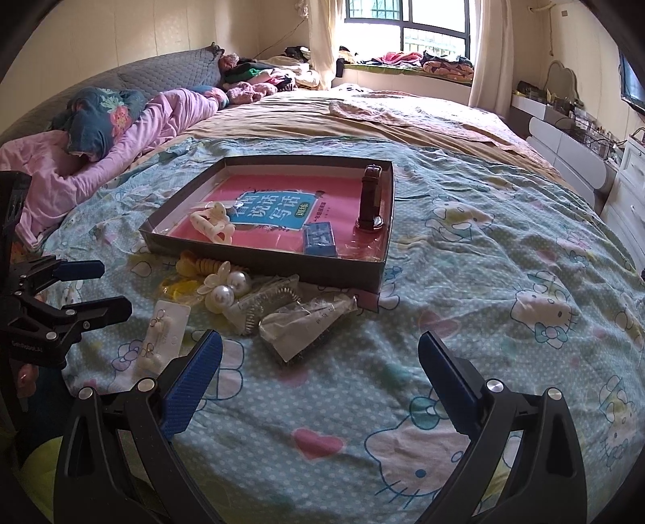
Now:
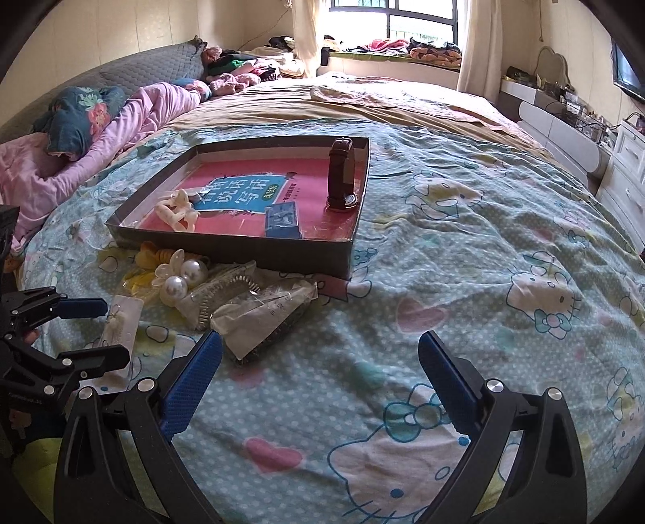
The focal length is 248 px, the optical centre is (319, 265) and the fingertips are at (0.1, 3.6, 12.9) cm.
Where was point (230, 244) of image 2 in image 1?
[271, 258]
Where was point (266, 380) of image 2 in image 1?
[310, 379]
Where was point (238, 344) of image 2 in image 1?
[287, 348]
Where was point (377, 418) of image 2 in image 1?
[404, 410]
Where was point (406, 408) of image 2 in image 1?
[428, 402]
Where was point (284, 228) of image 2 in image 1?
[322, 247]
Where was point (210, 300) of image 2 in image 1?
[256, 309]
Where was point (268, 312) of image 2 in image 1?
[314, 320]
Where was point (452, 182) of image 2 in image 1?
[466, 206]
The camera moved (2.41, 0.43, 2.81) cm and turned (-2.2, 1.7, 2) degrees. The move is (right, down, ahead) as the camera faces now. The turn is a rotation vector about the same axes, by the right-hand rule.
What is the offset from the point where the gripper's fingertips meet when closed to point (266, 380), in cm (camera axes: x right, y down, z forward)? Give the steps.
Match in image 1: (310, 379)
Lens distortion: too large to triangulate
Estimated depth ≈ 13.8 cm
Right of the camera ≈ -3.3 cm
Down from the camera ≈ 7.1 cm
From the fingertips = (right, down, depth) - fingertips = (-3.3, 7.1, 13.8) - (0.1, 3.6, 12.9) = (-3.4, 3.5, 0.9) cm
Is that point where the fingertips would close? no
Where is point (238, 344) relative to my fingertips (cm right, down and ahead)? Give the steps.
Match in image 1: (287, 348)
Lens distortion: too large to triangulate
Estimated depth ≈ 14.6 cm
Right of the camera ≈ -5.1 cm
Down from the camera ≈ 5.0 cm
From the fingertips = (right, down, depth) - fingertips = (-5.1, 5.0, 14.6) - (0.1, 3.6, 12.9) = (-5.2, 1.4, 1.7) cm
Is that point where the fingertips would close? no
